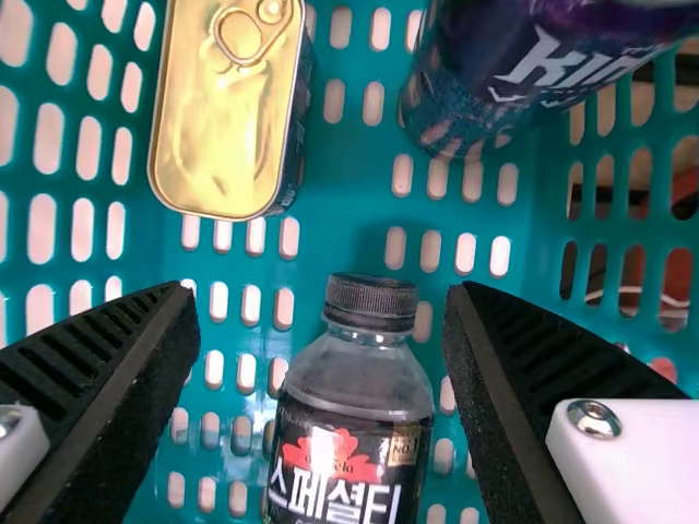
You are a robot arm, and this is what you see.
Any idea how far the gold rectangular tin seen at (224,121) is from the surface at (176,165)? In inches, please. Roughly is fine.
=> 1in.
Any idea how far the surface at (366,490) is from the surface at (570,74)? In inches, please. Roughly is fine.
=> 6in.
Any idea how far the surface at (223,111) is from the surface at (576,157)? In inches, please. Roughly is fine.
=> 6in.
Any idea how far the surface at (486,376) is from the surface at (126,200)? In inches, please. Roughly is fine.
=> 7in.
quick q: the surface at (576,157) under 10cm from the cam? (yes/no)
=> No.
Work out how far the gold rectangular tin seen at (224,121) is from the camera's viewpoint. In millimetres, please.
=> 171mm.
